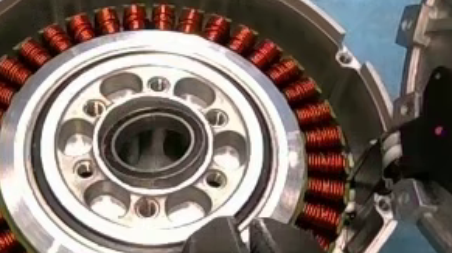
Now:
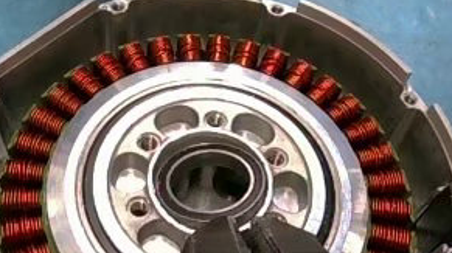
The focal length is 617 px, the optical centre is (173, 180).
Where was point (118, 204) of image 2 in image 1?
[65, 167]
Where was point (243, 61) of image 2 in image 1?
[186, 28]
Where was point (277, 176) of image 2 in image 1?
[217, 135]
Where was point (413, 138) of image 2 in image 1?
[350, 97]
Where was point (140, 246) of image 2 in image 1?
[88, 206]
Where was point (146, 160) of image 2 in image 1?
[92, 125]
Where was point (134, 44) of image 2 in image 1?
[81, 15]
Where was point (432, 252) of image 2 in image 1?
[366, 202]
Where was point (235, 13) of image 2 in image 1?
out of view
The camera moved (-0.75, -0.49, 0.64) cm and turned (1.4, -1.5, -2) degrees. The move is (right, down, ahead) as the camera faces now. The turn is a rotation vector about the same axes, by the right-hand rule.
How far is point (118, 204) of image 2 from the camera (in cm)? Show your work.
Match in image 1: (65, 167)
Lens distortion: small
Without the rotation = (65, 167) rotated by (-1.4, 1.5, 2) degrees = (82, 179)
Shift in x = 82 - 118 = -36 px
Pixels from centre = 82 - 173 = -91 px
Depth = (focal length * move right - pixels from centre * move ahead) / shift = (617 * (-0.75) - (-91) * 0.64) / (-36) = (-462.75 - (-58.24)) / (-36) = -404.51 / (-36) = 11.2 cm
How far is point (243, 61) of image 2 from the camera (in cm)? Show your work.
Match in image 1: (186, 28)
Lens distortion: small
Without the rotation = (186, 28) rotated by (-1.4, 1.5, 2) degrees = (207, 45)
Shift in x = 207 - 243 = -36 px
Pixels from centre = 207 - 173 = 34 px
Depth = (focal length * move right - pixels from centre * move ahead) / shift = (617 * (-0.75) - 34 * 0.64) / (-36) = (-462.75 - 21.76) / (-36) = -484.51 / (-36) = 13.5 cm
